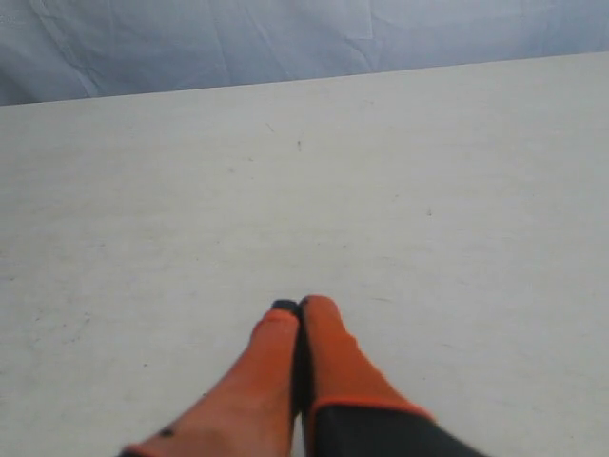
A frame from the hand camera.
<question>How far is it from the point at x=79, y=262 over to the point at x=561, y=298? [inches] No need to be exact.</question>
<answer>15 in.</answer>
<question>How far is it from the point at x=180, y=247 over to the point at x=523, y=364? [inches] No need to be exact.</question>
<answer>11 in.</answer>
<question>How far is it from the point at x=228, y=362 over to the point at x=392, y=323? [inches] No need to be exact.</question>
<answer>4 in.</answer>
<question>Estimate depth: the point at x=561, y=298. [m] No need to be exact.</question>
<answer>0.31 m.</answer>
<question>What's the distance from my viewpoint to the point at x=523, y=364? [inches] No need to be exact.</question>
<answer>11 in.</answer>
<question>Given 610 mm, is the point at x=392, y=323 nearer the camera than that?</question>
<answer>Yes.</answer>
